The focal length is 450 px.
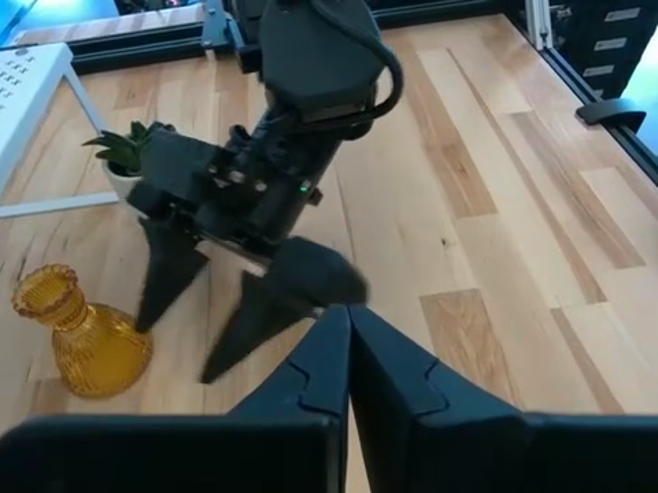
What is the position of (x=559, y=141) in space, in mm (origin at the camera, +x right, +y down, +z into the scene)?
(238, -108, 468)

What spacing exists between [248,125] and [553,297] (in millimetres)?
372

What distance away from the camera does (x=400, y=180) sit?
0.45 m

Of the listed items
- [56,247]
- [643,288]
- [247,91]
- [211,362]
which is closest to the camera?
[211,362]

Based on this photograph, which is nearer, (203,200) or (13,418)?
(203,200)

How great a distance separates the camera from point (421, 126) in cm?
50.2

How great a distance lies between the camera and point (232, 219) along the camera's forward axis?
0.911 feet

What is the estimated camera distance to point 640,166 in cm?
43.6

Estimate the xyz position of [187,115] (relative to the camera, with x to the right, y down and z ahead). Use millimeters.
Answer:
(-179, -165, 552)

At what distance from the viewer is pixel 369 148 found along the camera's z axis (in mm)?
482

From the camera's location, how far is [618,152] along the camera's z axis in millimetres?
451

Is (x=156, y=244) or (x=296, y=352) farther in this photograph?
(x=156, y=244)

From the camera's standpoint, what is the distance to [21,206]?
0.46 m

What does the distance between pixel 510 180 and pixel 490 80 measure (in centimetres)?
18.4

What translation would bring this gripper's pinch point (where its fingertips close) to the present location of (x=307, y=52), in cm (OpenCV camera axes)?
(-1.6, -11.5, 10.7)

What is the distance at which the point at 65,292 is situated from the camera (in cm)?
26.7

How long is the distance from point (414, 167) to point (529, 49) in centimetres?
28.8

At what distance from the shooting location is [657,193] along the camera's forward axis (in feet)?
1.35

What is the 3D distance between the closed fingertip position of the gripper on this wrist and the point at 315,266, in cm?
15.2

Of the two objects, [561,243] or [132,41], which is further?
[132,41]

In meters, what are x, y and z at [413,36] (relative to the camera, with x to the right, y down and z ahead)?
(0.120, -0.302, 0.645)

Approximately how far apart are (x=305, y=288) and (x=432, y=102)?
14.36 inches

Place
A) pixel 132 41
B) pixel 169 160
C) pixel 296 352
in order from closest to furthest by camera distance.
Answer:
1. pixel 296 352
2. pixel 169 160
3. pixel 132 41

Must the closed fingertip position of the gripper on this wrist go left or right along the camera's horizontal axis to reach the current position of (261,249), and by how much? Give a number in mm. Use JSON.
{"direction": "left", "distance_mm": 48}

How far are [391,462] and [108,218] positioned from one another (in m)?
0.44

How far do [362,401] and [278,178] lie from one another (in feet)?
0.67

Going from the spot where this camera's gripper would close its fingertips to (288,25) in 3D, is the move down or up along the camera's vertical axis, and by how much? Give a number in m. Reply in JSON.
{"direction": "up", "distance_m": 0.129}
